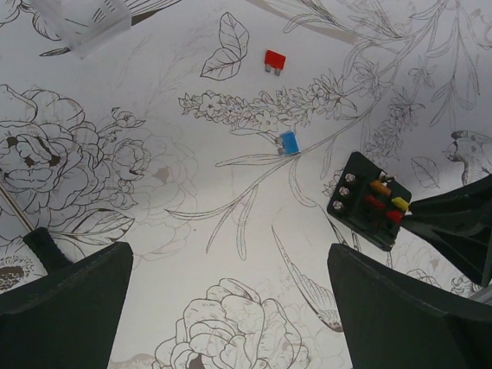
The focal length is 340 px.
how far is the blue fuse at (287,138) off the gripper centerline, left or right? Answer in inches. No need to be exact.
right by 2

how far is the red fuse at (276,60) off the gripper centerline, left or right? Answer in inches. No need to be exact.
right by 2

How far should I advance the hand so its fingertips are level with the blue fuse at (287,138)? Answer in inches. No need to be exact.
6

